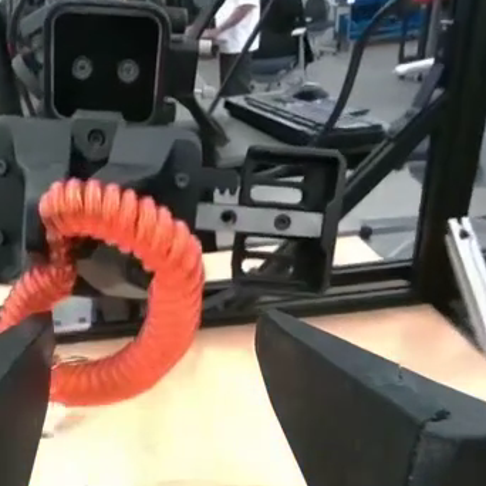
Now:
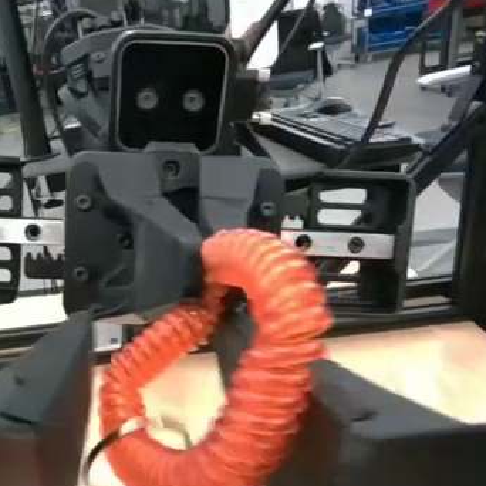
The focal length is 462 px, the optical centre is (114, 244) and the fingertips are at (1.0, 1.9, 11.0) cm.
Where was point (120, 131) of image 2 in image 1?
[55, 100]
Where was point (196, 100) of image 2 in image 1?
[132, 70]
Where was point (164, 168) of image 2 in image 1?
[89, 137]
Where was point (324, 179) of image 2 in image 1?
[256, 155]
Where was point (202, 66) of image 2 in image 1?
[136, 36]
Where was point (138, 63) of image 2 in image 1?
[72, 31]
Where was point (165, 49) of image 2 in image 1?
[99, 17]
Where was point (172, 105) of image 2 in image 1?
[107, 76]
